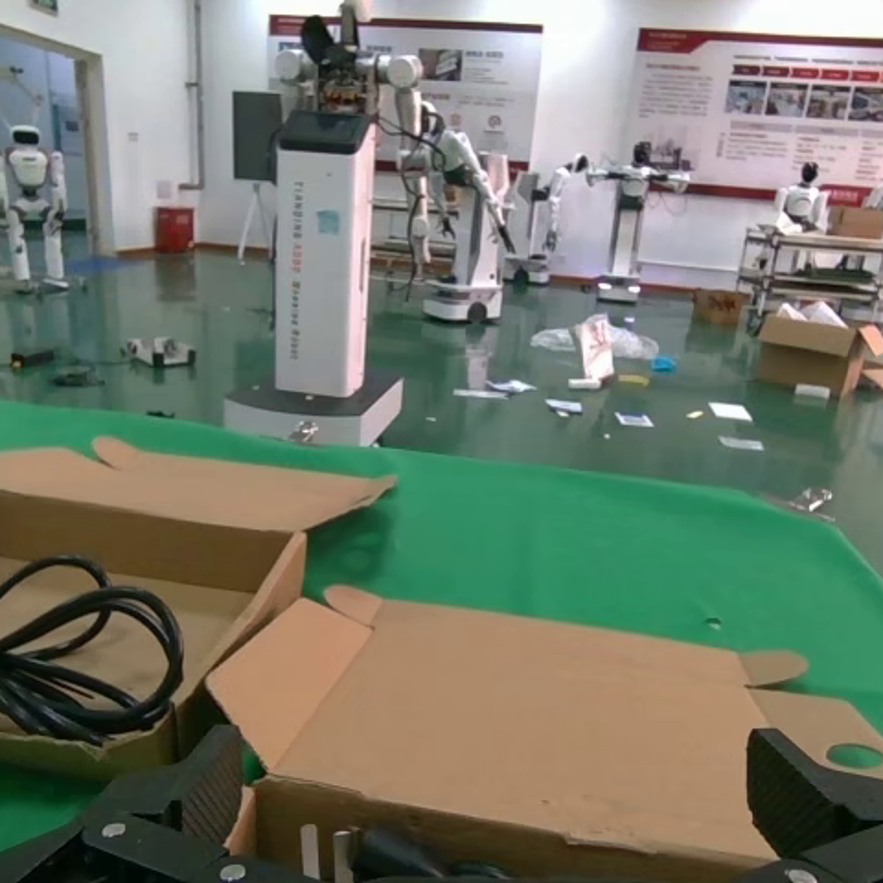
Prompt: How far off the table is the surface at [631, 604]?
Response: 0.000 m

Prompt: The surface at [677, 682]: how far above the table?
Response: 0.016 m

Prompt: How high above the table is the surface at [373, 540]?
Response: 0.000 m

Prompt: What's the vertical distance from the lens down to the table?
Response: 0.288 m

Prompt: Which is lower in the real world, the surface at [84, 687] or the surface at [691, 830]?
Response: The surface at [84, 687]

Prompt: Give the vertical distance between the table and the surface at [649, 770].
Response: 0.034 m

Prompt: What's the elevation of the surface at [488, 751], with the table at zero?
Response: 0.040 m

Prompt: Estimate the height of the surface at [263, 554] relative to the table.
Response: 0.033 m

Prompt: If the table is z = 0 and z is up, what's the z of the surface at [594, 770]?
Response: 0.037 m

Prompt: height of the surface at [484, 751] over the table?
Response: 0.040 m

